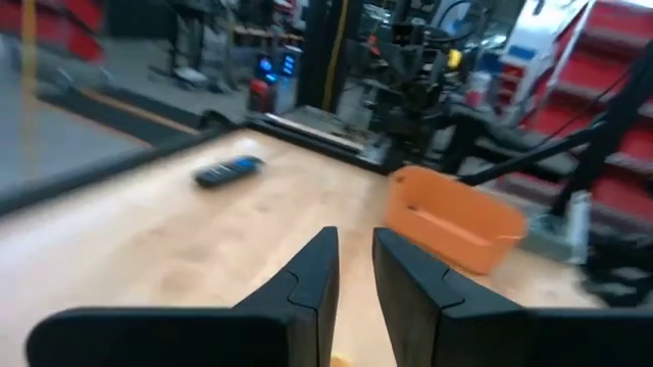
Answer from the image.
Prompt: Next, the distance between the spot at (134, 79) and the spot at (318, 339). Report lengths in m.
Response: Roughly 4.333m

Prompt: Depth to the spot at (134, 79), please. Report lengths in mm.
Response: Roughly 3621mm

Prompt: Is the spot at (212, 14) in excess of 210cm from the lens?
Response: Yes

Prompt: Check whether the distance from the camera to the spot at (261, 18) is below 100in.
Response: No

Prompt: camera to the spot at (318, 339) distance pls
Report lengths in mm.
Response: Roughly 65mm

